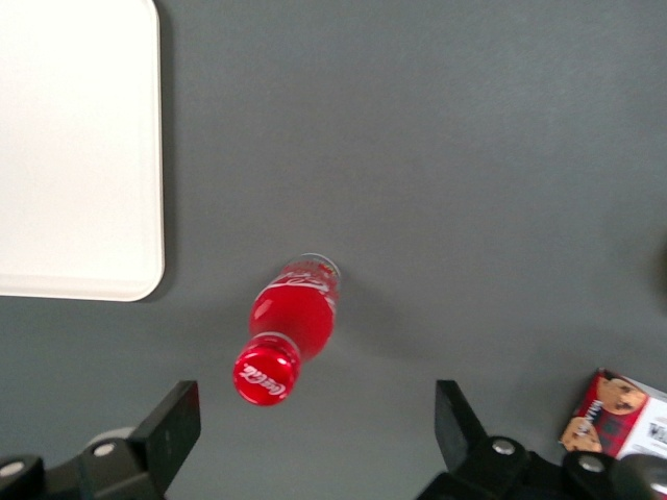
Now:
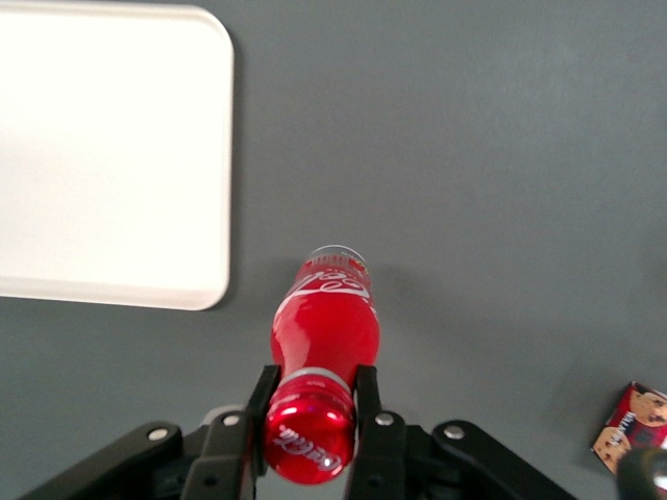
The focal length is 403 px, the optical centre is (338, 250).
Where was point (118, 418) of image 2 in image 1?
[54, 424]
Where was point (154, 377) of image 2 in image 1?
[91, 379]
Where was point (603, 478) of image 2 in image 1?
hidden
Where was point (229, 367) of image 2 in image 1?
[171, 365]
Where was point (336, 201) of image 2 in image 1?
[275, 184]
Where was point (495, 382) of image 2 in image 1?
[455, 374]
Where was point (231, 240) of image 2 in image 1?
[166, 228]
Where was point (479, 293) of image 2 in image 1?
[433, 278]
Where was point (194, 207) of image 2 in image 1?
[125, 195]
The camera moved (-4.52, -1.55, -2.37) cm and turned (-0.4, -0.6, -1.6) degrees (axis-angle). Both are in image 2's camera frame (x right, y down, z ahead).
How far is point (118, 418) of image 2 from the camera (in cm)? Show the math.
Match in image 1: (54, 424)
Lens distortion: small
Without the rotation = (54, 424) rotated by (0.4, 0.6, 1.6) degrees = (56, 412)
Parallax in x = 56 - 118 = -62 px
Pixels from centre = 56 - 338 = -282 px
Depth = (focal length * move right - pixels from centre * move ahead) / parallax = (403 * (-4.52) - (-282) * (-2.37)) / (-62) = (-1821.56 - 668.34) / (-62) = -2489.9 / (-62) = 40.2 cm
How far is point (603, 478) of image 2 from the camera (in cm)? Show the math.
Match in image 1: hidden, so can't triangulate
Estimated depth ≈ 39.2 cm
